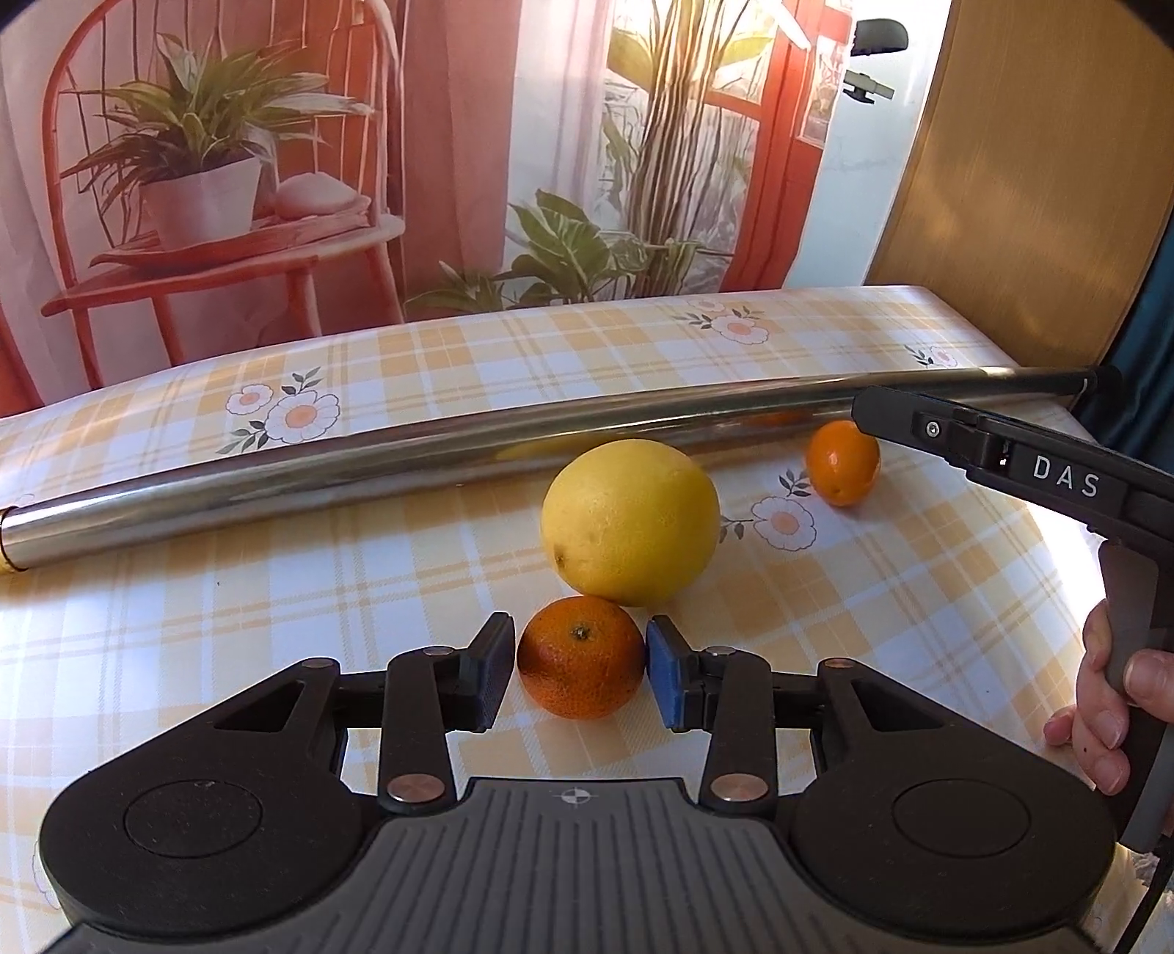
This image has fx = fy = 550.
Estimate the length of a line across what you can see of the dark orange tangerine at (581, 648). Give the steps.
Physical size ≈ 3.7 cm
Opposite edges: (581, 595), (581, 720)
Size in pixels = 720 - 595 = 125 px
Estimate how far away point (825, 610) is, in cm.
19.7
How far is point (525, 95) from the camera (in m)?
0.449
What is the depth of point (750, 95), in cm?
47.8
